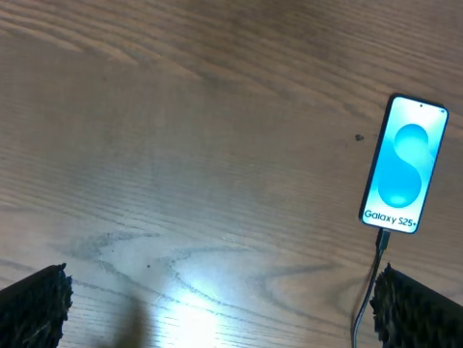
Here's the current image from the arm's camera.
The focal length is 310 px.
- the phone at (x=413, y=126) separation from fingertips: 14.6 inches
